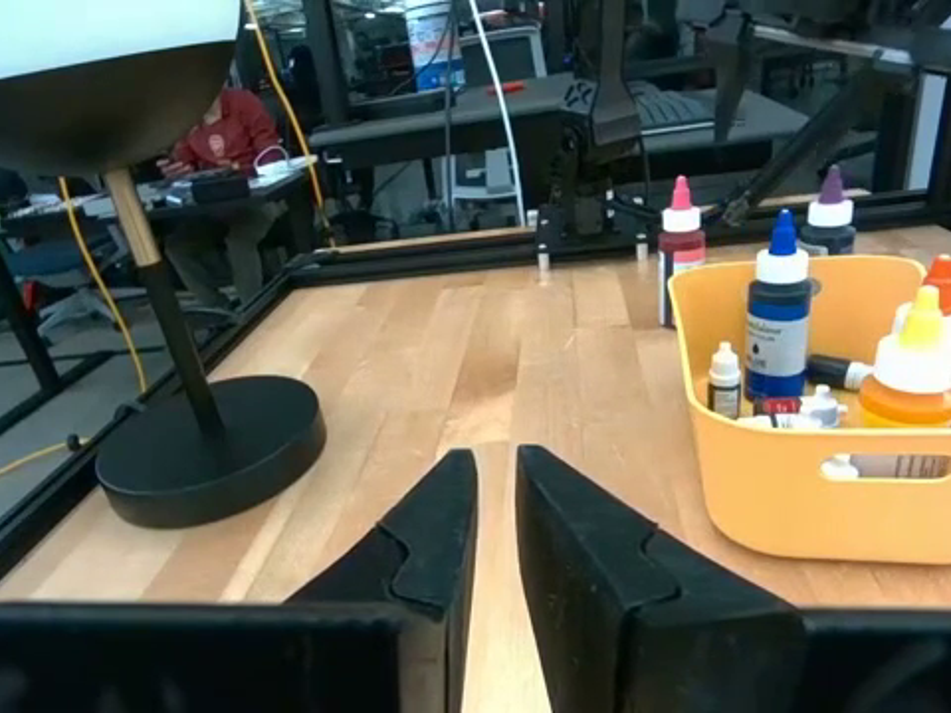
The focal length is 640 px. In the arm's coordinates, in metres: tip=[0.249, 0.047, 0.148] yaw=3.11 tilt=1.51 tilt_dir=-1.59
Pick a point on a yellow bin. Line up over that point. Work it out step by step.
Yellow bin: pixel (850, 460)
Going straight down, the gripper lands: below the picture
Error right in the picture ≈ 0.144 m
Error up in the picture ≈ 0.132 m
Picture right, in the arm's axes = (cos(yaw), sin(yaw)) = (cos(3.11), sin(3.11)) = (-1.000, 0.032)
Picture up, in the arm's axes = (-sin(yaw), cos(yaw)) = (-0.032, -1.000)
Move = error right * picture right + error up * picture up = 0.144 * (-1.000, 0.032) + 0.132 * (-0.032, -1.000) = (-0.148, -0.127) m
Goal = tip + move = (0.249, 0.047) + (-0.148, -0.127) = (0.101, -0.080) m
Distance to move = sqrt((-0.148)^2 + (-0.127)^2) = 0.195 m
Lined up before the move (within 0.02 m)? 0.195 >= 0.02, so no
